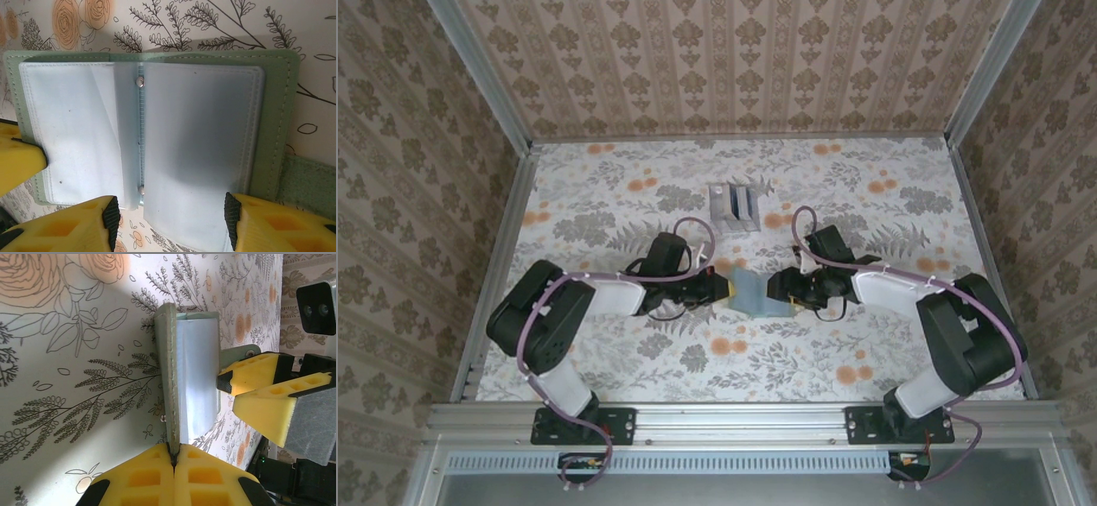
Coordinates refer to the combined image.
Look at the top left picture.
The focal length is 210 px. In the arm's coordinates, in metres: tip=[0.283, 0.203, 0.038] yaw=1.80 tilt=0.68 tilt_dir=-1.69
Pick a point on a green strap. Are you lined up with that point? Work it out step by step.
Green strap: at (309, 178)
Spot straight below the gripper: (184, 193)
Error right in the image: about 0.049 m
Error up in the image: about 0.015 m
Image right, in the arm's axes = (cos(yaw), sin(yaw)) = (cos(1.80), sin(1.80)) = (-0.227, 0.974)
Image up, in the arm's axes = (-sin(yaw), cos(yaw)) = (-0.974, -0.227)
Move = error right * image right + error up * image up = 0.049 * (-0.227, 0.974) + 0.015 * (-0.974, -0.227) = (-0.026, 0.044) m
New position = tip + move = (0.283, 0.203) + (-0.026, 0.044) = (0.257, 0.247) m
Distance to move = sqrt((-0.026)^2 + 0.044^2) = 0.051 m
Lined up (within 0.02 m)? 0.051 >= 0.02, so no
